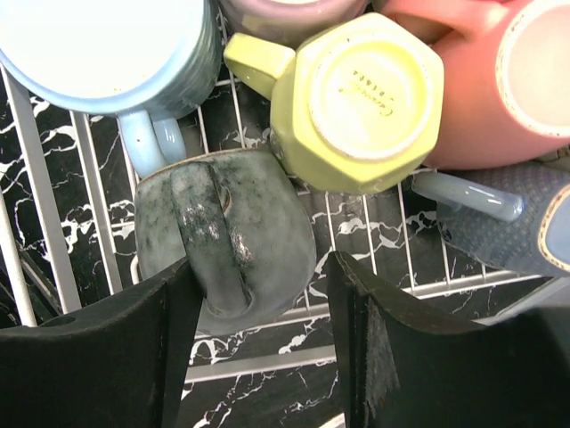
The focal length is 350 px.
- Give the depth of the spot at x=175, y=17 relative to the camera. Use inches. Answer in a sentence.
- The estimated depth of the spot at x=175, y=17 from the camera is 5.9 inches.
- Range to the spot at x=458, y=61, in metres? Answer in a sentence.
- From the viewpoint of this photo, the spot at x=458, y=61 is 0.154 metres away.
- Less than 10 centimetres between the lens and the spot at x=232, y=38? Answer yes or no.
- No.
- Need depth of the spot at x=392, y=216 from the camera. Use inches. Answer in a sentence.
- Measured from the camera, the spot at x=392, y=216 is 11.6 inches away.
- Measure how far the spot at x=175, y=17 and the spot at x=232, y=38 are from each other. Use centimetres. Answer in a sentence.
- As the crow flies, the spot at x=175, y=17 to the spot at x=232, y=38 is 3.5 centimetres.
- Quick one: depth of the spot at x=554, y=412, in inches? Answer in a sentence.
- The distance from the camera to the spot at x=554, y=412 is 1.3 inches.
